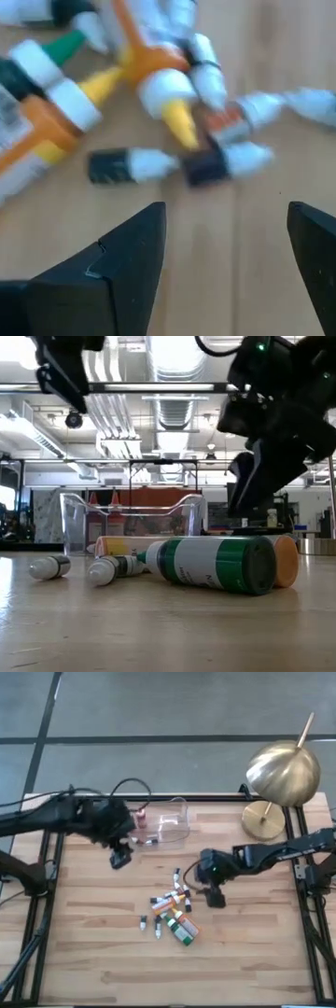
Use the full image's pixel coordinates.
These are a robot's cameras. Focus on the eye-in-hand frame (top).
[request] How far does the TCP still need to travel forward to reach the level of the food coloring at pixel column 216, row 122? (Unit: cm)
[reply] 6.6 centimetres.
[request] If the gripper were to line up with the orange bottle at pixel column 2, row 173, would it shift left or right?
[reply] Hmm, left.
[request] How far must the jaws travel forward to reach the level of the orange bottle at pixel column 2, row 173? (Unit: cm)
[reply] Around 4.6 centimetres forward.
